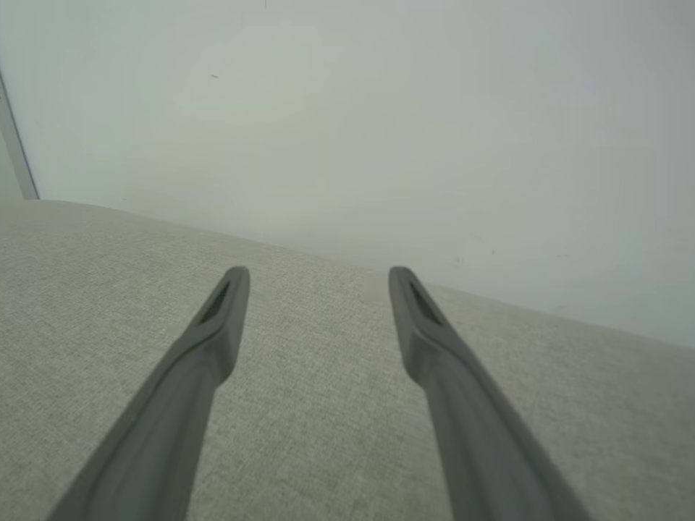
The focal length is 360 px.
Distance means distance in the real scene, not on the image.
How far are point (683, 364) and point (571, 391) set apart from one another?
0.10 metres

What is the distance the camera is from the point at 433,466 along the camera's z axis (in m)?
0.14

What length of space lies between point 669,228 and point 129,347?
497 mm

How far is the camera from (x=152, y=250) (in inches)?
12.44

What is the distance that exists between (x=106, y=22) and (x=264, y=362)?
680 mm

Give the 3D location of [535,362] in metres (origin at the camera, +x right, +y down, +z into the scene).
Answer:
(0.106, 0.058, 0.209)

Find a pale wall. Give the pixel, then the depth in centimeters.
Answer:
(361, 108), 44.6 centimeters

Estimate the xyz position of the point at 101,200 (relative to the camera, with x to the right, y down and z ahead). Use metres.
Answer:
(-0.548, -0.135, 0.734)

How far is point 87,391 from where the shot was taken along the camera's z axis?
160 millimetres

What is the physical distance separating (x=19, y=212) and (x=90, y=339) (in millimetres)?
363

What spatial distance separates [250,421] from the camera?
0.15 meters

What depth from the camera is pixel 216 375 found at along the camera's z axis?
8.1 cm

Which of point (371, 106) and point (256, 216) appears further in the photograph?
point (256, 216)

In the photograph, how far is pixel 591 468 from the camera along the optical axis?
14.8cm

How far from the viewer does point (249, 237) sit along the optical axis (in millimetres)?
602

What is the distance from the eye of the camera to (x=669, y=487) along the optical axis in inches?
5.61

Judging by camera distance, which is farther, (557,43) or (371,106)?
(371,106)

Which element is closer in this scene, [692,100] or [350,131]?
[692,100]
